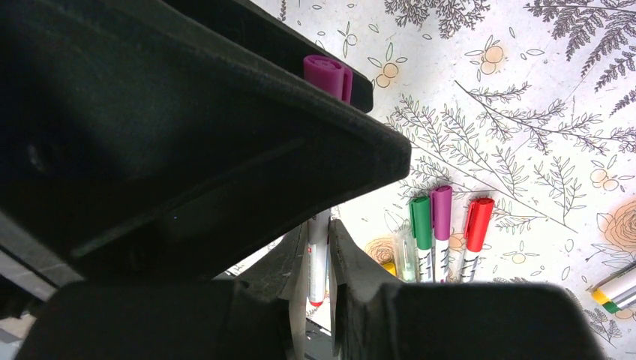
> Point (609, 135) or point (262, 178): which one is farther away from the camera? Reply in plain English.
My answer is point (609, 135).
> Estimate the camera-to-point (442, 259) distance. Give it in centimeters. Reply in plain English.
I'd estimate 24.7 cm.
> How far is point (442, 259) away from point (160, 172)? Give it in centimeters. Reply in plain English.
Roughly 22.7 cm.
